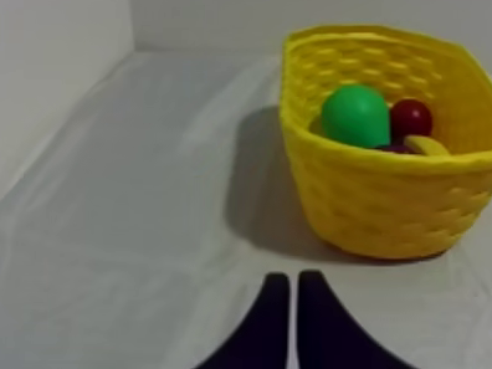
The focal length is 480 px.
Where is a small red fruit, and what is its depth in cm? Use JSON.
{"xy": [410, 118], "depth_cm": 47.9}
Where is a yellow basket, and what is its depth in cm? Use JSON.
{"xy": [393, 204], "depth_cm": 32.0}
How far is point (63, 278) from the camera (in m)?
0.361
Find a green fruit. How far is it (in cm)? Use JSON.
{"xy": [355, 108], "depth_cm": 43.7}
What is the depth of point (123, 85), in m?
0.636
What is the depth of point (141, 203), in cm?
43.4
